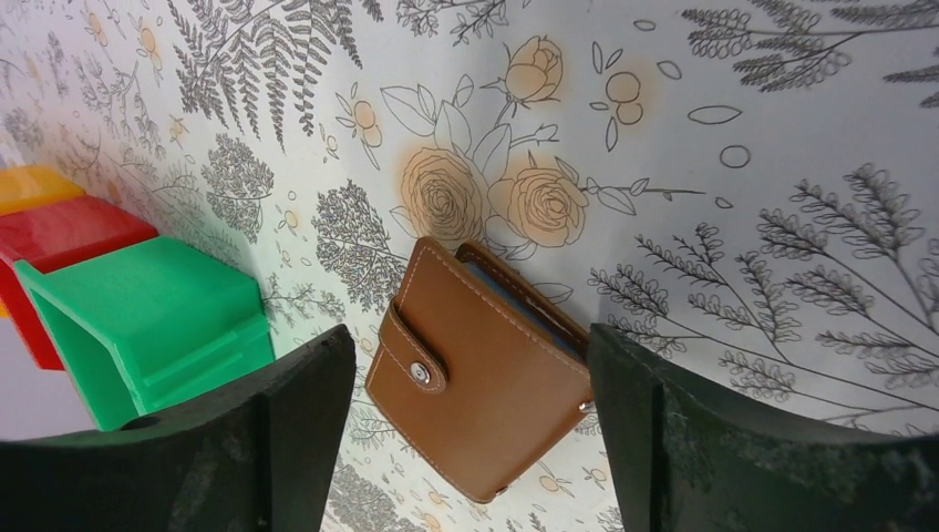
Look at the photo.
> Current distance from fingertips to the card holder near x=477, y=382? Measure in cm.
3.0 cm
